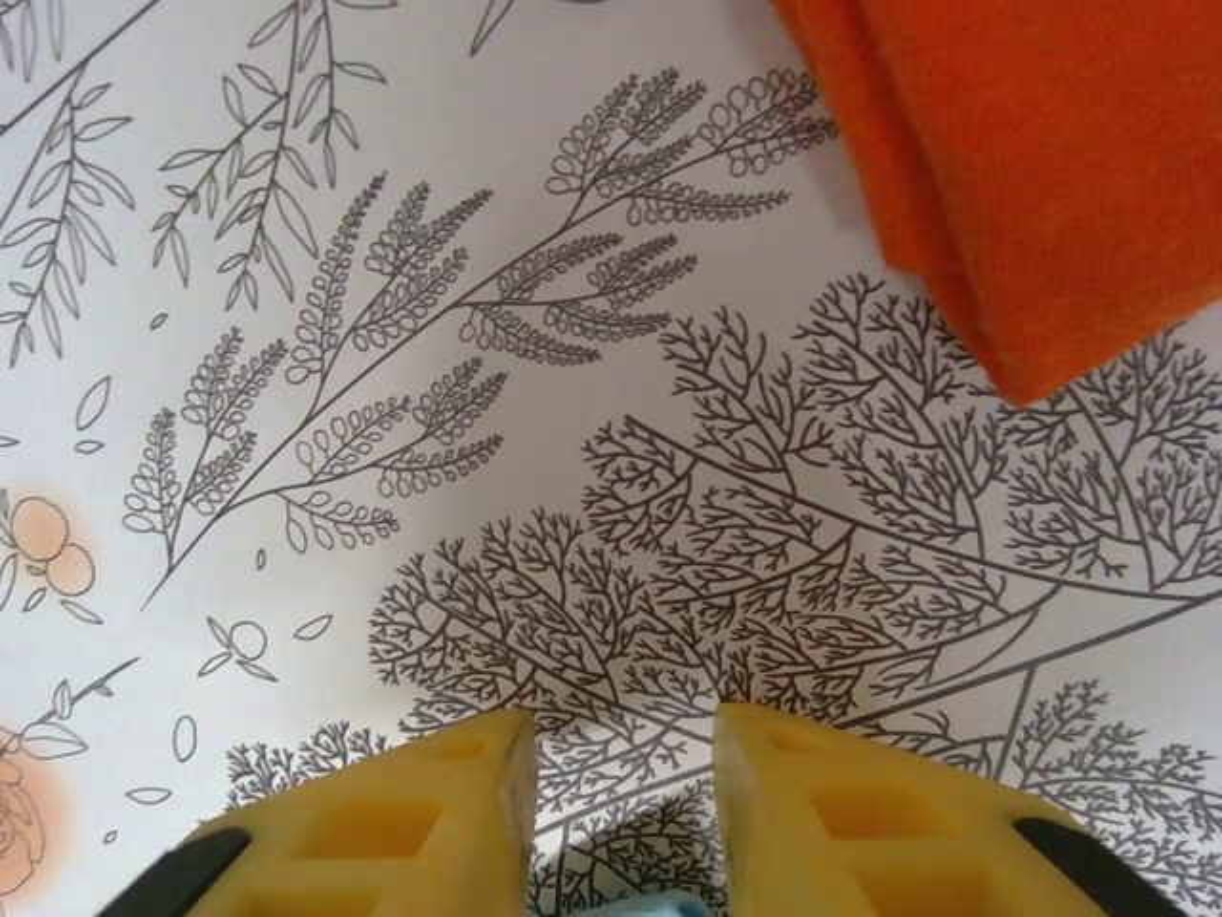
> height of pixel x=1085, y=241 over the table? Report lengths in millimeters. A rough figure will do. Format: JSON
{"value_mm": 20}
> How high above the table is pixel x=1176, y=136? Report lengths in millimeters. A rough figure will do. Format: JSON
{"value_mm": 20}
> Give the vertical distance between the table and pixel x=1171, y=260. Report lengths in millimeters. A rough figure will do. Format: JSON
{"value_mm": 17}
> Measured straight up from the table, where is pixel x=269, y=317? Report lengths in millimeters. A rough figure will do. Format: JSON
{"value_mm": 0}
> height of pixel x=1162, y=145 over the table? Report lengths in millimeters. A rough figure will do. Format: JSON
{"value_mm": 20}
